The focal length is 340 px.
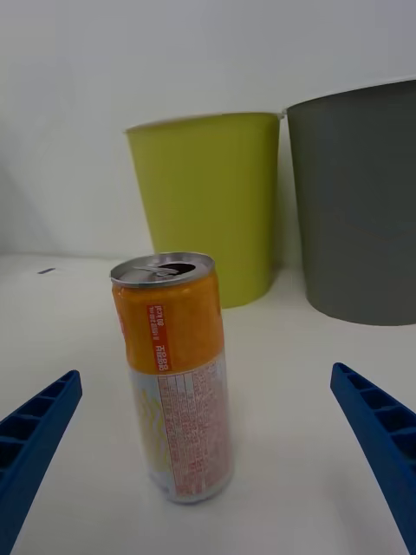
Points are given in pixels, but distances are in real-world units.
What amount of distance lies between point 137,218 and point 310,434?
1.775 feet

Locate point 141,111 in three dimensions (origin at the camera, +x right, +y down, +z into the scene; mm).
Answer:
(-107, -289, 580)

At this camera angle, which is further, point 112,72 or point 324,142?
point 112,72

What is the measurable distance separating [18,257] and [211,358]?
85.9 cm

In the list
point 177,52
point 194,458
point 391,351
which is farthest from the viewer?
point 177,52

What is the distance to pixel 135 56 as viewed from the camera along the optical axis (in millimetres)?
546

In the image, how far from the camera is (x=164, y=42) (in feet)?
1.71

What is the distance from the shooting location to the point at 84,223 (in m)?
0.74

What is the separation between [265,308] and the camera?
1.435ft

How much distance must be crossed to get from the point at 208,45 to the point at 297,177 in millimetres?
283

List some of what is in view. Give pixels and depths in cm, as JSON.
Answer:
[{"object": "light green bin", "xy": [209, 205], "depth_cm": 39.1}, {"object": "gray bin", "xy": [357, 202], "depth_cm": 32.1}, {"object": "small orange-yellow can", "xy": [177, 375], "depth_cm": 15.9}]

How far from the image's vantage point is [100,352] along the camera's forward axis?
1.208 feet

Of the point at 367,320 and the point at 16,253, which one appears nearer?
the point at 367,320

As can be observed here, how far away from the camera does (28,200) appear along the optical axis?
2.591 feet

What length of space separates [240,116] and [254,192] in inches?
3.33

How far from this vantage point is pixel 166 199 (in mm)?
401

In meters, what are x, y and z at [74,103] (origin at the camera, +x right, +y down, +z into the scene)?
(-0.239, -0.326, 0.624)

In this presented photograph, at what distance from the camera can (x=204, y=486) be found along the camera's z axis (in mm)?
185
